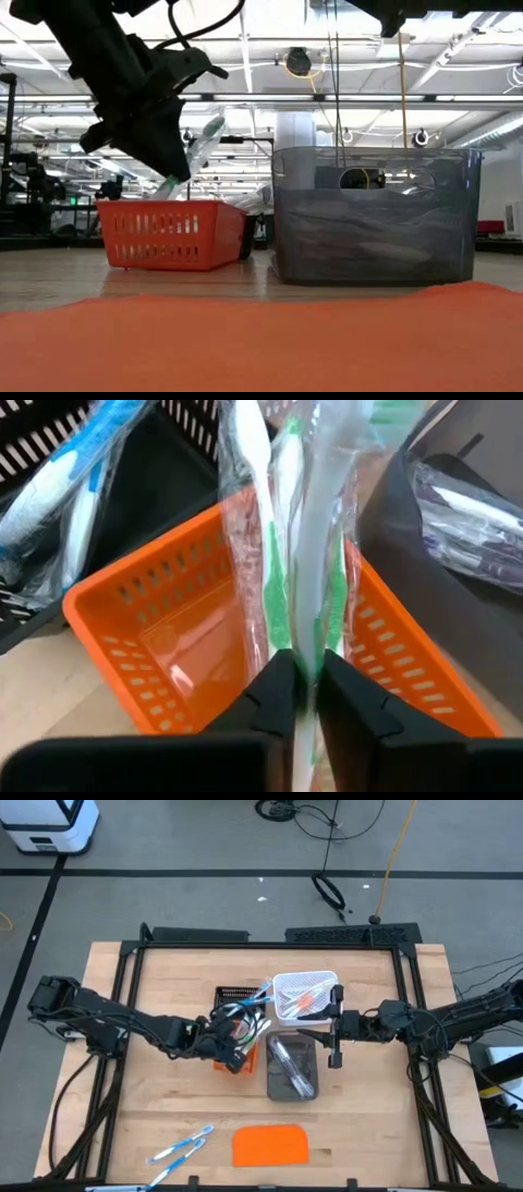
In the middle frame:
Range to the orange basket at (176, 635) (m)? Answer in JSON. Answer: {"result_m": 0.187}
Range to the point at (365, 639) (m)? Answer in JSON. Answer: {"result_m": 0.175}
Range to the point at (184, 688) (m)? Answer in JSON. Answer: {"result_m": 0.180}
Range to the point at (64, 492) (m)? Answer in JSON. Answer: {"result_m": 0.171}
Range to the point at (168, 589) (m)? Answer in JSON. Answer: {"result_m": 0.169}
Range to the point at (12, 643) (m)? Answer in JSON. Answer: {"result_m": 0.130}
